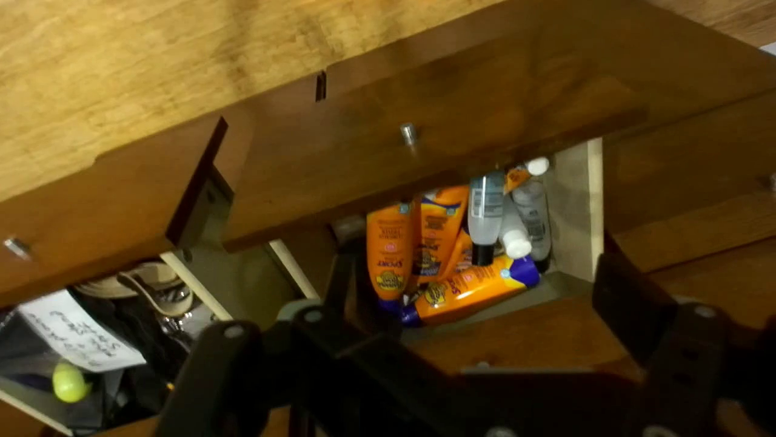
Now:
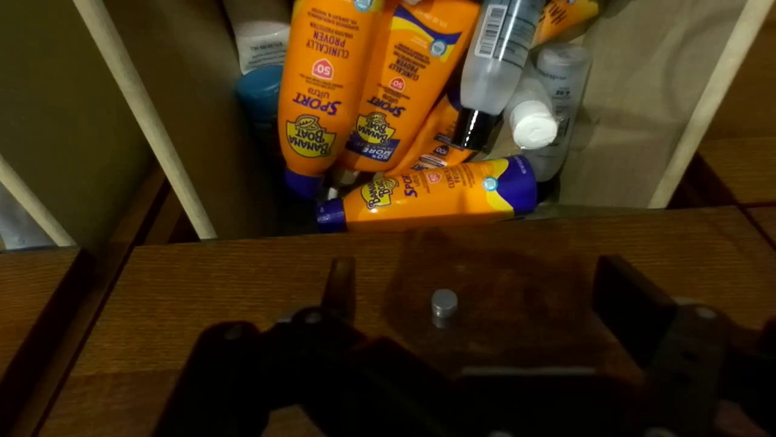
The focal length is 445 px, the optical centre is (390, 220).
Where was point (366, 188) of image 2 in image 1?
[427, 293]
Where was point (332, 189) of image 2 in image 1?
[405, 296]
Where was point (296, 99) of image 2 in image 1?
[379, 264]
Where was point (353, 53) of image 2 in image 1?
[404, 234]
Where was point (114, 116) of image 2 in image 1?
[280, 294]
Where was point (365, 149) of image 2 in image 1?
[421, 271]
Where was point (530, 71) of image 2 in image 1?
[509, 206]
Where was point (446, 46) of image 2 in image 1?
[455, 209]
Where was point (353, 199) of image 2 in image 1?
[421, 303]
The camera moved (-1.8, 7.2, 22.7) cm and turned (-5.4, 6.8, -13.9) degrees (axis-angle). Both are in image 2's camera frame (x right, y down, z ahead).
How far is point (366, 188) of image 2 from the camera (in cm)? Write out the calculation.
Match in image 1: (427, 293)
Lens distortion: small
With the camera's turn undone = (427, 293) rotated by (5.4, -6.8, 13.9) degrees = (361, 251)
Shift in y = 251 - 188 = 63 px
Pixels from centre = 251 - 220 = 31 px
Depth = (focal length · move down - pixels from centre · move ahead) / shift = (445 · 7.2 - 31 · 22.7) / 63 = (3204 - 703.7) / 63 = 2500.3 / 63 = 39.7 cm
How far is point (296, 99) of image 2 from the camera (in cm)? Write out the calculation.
Match in image 1: (379, 264)
Lens distortion: small
With the camera's turn undone = (379, 264) rotated by (5.4, -6.8, 13.9) degrees = (321, 212)
Shift in y = 212 - 99 = 113 px
Pixels from centre = 212 - 220 = -8 px
Depth = (focal length · move down - pixels from centre · move ahead) / shift = (445 · 7.2 - (-8) · 22.7) / 113 = (3204 - (-181.6)) / 113 = 3385.6 / 113 = 30.0 cm
